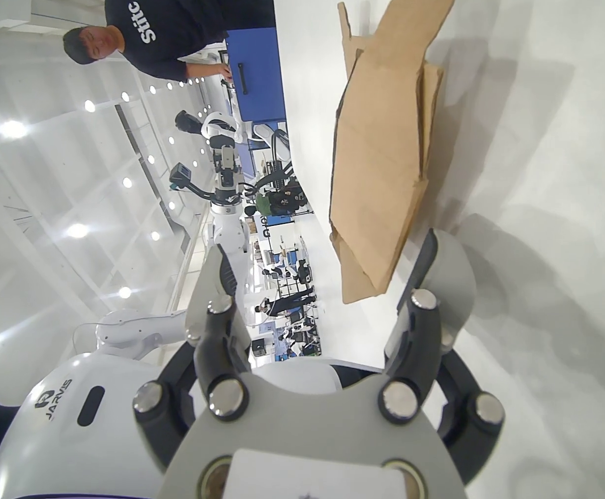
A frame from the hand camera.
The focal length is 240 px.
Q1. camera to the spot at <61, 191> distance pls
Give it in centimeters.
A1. ~373.0 centimeters

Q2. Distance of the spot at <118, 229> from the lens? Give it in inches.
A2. ~185.3 inches

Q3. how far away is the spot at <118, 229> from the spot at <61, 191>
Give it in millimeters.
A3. ~1170 millimeters

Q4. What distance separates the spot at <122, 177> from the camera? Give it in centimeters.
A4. ~487.8 centimeters

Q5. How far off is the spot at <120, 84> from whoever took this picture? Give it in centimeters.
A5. ~468.4 centimeters

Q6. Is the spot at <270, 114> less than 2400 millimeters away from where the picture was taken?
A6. yes

